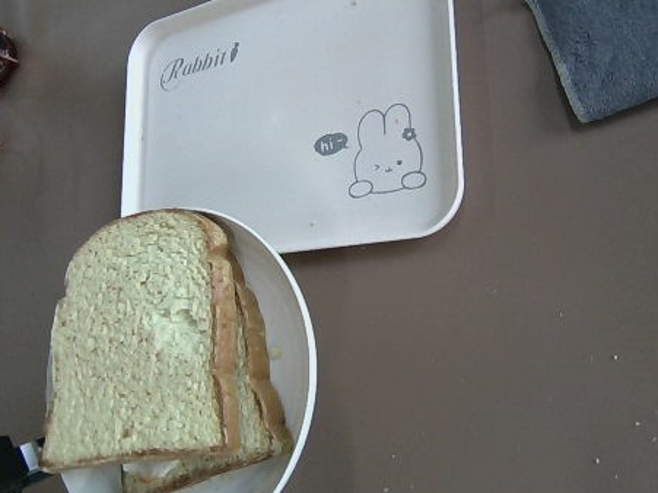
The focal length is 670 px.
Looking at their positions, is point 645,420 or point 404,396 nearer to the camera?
point 645,420

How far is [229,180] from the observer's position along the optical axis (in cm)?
54.0

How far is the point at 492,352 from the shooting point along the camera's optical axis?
1.360ft

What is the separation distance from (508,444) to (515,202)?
0.147 metres

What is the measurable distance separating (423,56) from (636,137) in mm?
155

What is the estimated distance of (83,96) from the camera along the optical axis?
2.137 ft

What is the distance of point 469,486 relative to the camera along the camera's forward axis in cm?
41.2

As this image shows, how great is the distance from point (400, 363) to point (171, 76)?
1.071 feet

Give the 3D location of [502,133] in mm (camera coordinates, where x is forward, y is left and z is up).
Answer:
(428, -112, 73)

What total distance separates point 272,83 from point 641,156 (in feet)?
0.923

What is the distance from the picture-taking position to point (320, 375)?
47.6 cm

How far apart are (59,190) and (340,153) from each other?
31.1 cm

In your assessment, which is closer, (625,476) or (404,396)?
(625,476)

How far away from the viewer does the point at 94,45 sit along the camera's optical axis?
0.654 m

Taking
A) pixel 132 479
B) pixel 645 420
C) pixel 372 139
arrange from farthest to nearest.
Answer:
pixel 372 139
pixel 132 479
pixel 645 420

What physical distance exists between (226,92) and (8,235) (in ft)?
0.951

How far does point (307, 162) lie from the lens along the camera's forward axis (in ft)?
1.652

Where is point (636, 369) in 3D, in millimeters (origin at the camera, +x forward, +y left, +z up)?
(371, -171, -69)

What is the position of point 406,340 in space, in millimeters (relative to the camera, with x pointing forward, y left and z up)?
(446, -51, -62)

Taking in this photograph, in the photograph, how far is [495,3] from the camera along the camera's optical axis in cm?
44.3

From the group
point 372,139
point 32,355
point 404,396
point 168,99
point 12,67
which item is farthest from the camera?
point 12,67

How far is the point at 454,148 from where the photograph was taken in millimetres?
439

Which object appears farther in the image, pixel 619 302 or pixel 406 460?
pixel 406 460
